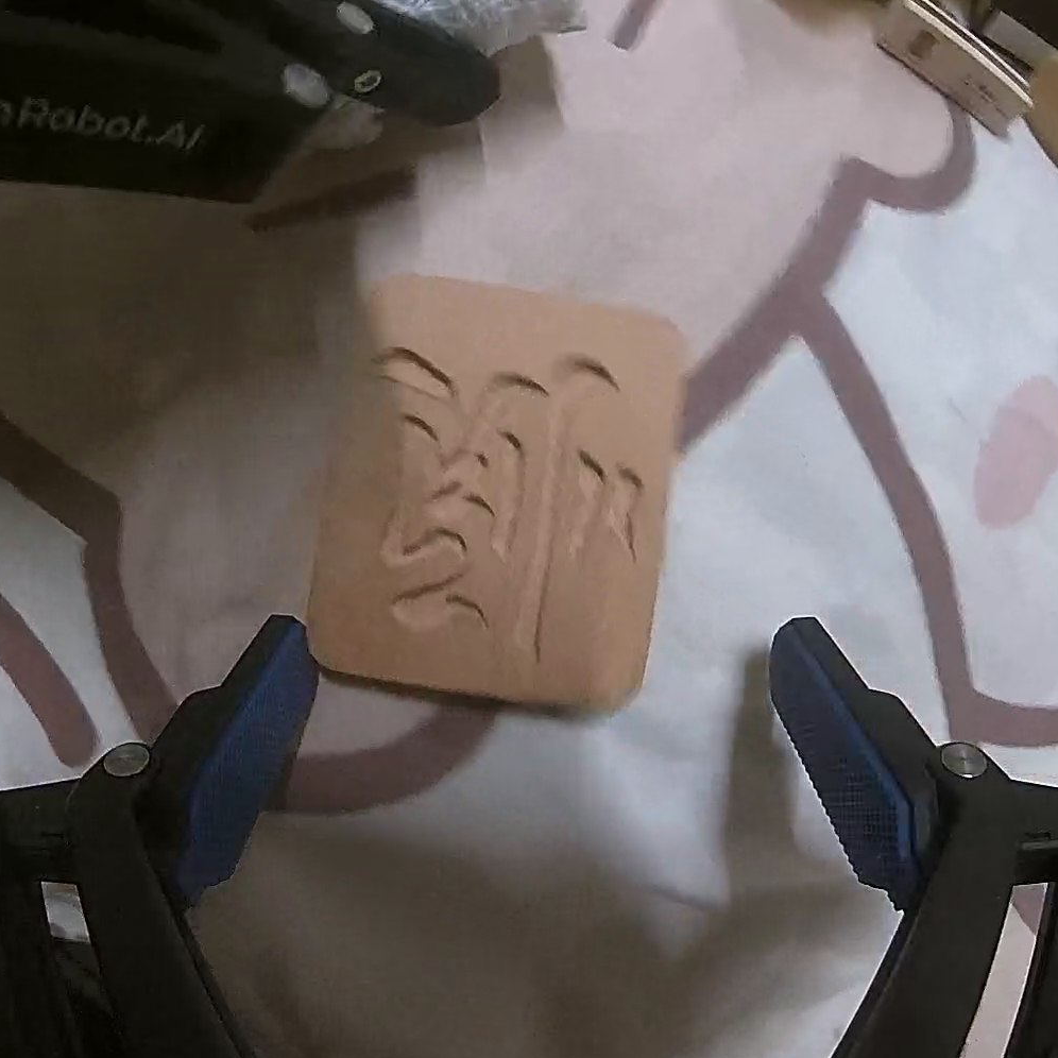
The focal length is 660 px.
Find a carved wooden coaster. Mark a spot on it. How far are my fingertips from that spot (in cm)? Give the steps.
Where the fingertips would meet: pixel (552, 631), depth ~ 12.9 cm
Carved wooden coaster: pixel (490, 542), depth ~ 11.3 cm
Ahead = object depth - fingertip depth = 11.3 - 12.9 = -1.6 cm
Right of the fingertips ~ -1.1 cm
Down from the fingertips ~ -2.1 cm
Straight-line distance = sqrt(ahead**2 + right**2 + down**2) = sqrt((-1.6)**2 + (-1.1)**2 + (-2.1)**2) = 2.9 cm
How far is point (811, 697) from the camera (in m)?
0.094
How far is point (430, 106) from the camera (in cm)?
11.1
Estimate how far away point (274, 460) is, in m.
0.114
